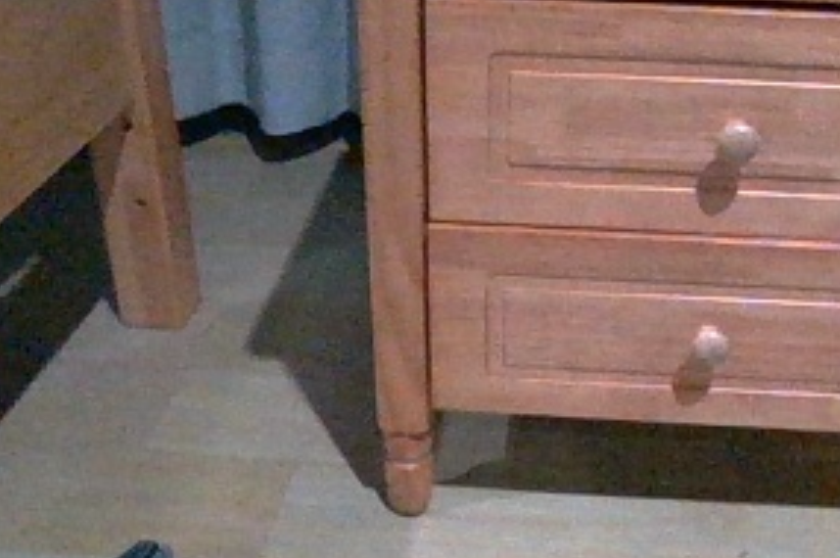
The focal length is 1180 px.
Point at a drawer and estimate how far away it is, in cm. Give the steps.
Location: (580, 113)
Edges: (740, 234), (750, 9)
Size in the image = √((750 − 740)² + (234 − 9)²) = 225 px
Physical size ≈ 13.6 cm
Depth = focal length × physical size / size in the image = 1180 × 13.6 / 225 = 71.3 cm
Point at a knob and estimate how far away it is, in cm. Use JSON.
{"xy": [735, 142], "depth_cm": 68.5}
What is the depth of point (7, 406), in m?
0.95
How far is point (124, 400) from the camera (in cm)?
96.4
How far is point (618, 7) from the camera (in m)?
0.65
